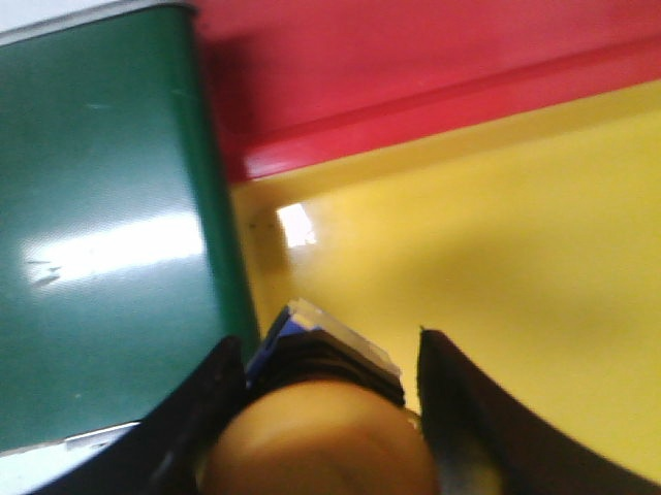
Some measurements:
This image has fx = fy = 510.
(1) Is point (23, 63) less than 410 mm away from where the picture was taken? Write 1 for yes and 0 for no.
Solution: 1
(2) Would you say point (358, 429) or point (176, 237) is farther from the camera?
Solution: Point (176, 237)
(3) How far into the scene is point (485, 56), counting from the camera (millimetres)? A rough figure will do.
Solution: 239 mm
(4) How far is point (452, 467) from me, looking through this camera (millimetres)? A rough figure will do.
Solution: 65 mm
